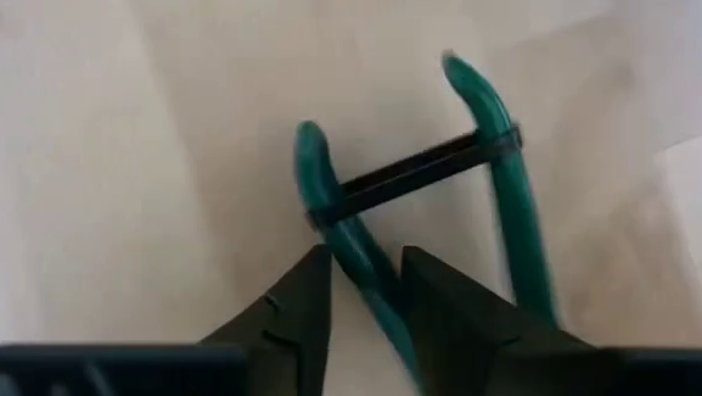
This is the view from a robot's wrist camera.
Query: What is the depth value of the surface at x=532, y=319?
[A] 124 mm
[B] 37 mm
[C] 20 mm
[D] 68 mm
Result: D
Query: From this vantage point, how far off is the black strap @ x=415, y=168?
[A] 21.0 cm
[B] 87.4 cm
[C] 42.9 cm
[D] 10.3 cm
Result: D
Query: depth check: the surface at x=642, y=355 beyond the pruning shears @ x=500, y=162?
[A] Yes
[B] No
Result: B
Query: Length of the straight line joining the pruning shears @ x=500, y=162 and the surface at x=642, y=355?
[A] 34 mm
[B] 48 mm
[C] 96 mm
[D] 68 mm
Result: D
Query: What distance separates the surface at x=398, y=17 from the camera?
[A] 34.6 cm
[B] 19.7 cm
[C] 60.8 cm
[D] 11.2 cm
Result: D
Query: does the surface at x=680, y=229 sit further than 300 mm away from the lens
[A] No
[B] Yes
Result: A
